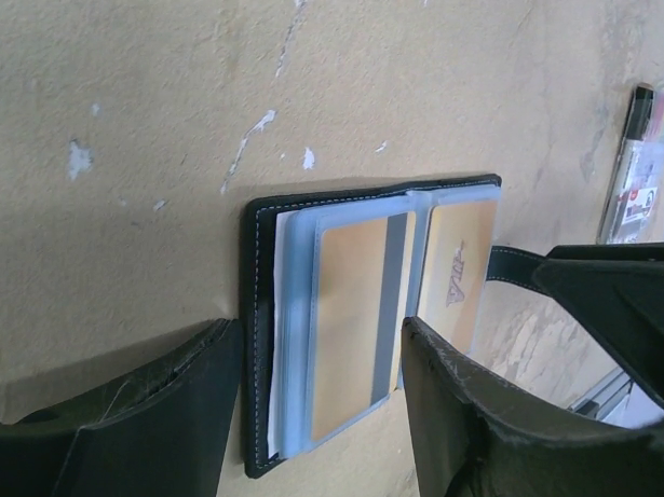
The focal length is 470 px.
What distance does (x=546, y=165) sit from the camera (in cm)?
28.9

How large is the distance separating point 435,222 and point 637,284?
0.096 m

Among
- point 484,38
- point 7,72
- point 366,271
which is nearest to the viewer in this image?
point 7,72

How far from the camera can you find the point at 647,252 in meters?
0.226

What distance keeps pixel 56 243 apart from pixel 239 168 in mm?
53

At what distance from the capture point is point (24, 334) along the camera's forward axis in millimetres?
112

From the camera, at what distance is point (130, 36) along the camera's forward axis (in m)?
0.112

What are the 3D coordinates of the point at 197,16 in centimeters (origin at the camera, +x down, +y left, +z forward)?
(-6.0, 3.5, 12.1)

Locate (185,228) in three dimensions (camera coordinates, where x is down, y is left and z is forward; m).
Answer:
(-0.006, 0.042, 0.134)

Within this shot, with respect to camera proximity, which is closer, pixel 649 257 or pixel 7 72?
pixel 7 72

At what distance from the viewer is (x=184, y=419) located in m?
0.094

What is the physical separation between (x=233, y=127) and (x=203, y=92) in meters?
0.013

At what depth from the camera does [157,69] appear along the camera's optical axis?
11.8 cm

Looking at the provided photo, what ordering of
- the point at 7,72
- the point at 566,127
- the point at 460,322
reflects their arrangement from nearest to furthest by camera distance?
1. the point at 7,72
2. the point at 460,322
3. the point at 566,127

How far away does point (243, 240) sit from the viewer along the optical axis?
0.149 m

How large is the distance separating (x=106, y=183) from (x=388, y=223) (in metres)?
0.099

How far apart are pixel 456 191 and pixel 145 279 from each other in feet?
0.452

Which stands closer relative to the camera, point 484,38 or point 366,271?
point 366,271

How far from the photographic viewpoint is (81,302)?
120mm

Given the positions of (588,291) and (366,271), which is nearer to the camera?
(366,271)

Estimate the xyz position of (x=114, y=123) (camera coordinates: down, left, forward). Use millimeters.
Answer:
(-31, 53, 114)

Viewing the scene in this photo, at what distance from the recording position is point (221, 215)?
141 mm

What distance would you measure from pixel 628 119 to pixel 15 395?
1.443ft
